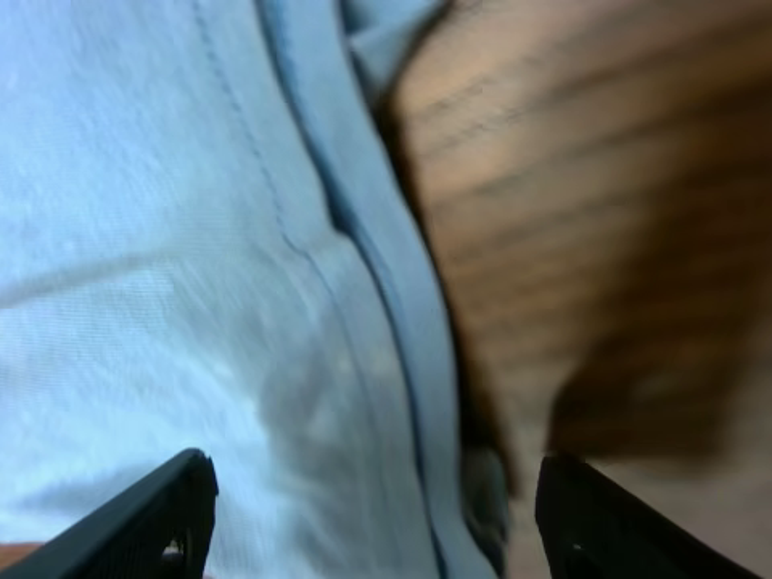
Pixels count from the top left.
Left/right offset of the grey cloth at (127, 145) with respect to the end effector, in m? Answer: Left 0.051 m.
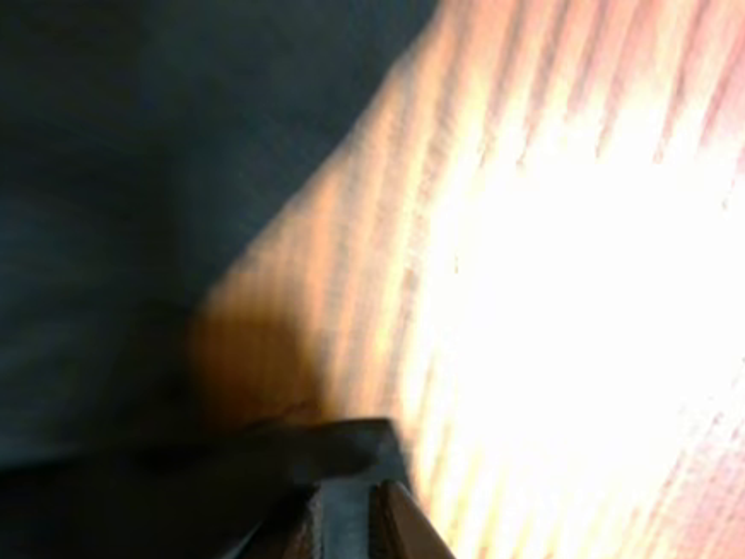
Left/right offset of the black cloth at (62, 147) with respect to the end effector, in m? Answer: Left 0.051 m.
